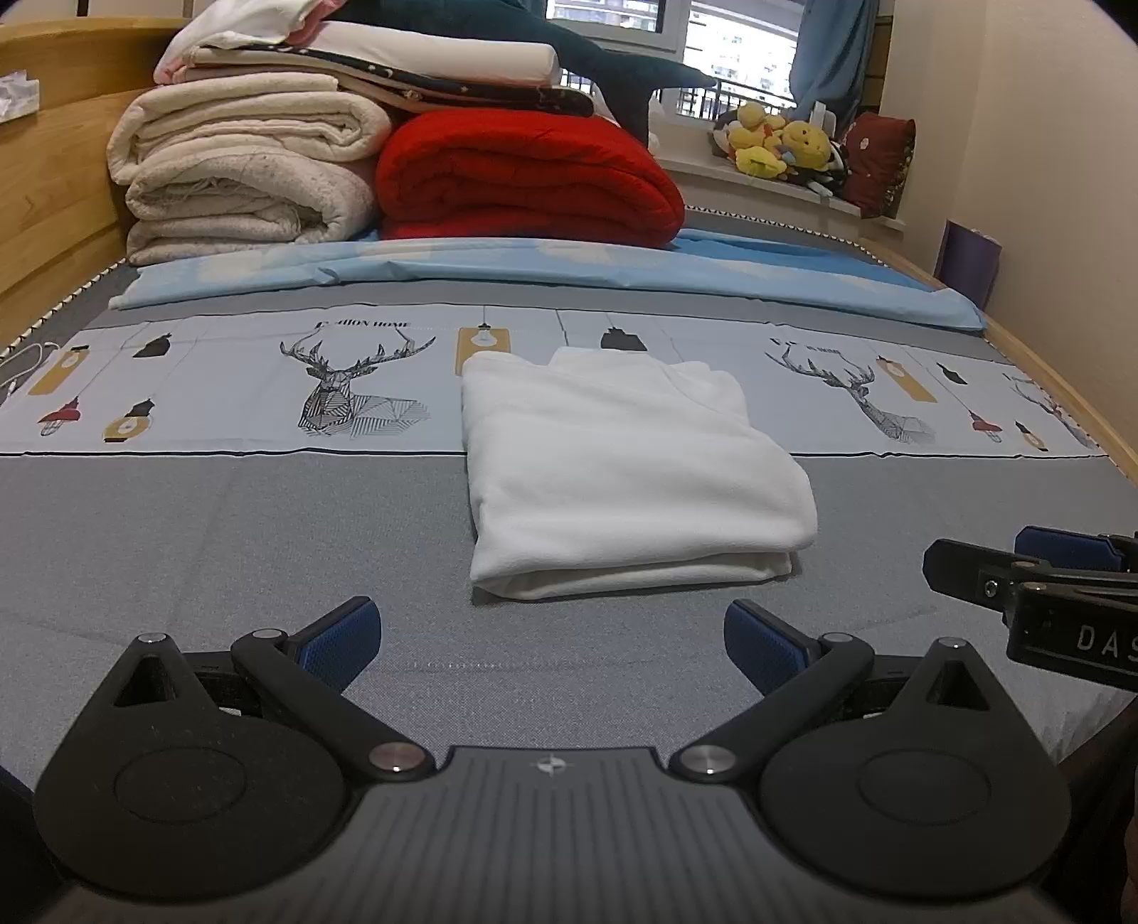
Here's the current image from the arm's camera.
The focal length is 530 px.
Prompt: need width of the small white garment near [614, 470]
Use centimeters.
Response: 23.1 cm.

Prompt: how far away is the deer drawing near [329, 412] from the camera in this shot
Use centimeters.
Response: 45.6 cm.

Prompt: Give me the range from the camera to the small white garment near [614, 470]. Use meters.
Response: 0.348 m.

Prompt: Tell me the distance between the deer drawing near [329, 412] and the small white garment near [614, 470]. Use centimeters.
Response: 27.4 cm.

